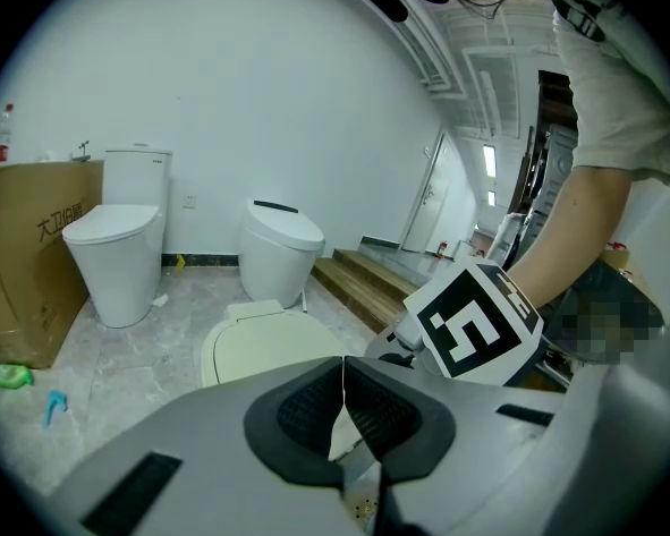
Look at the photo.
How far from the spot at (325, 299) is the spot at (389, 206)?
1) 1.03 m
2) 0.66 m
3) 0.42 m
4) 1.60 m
4

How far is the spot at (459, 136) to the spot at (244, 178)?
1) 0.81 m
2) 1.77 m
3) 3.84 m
3

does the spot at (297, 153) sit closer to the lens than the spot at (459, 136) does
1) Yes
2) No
1

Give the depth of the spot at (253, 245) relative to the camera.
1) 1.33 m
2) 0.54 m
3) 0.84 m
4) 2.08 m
3

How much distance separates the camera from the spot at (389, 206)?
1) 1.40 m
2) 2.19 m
2

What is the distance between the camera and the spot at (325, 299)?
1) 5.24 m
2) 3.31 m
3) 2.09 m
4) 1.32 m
4

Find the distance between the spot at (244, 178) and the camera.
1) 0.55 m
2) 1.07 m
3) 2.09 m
2

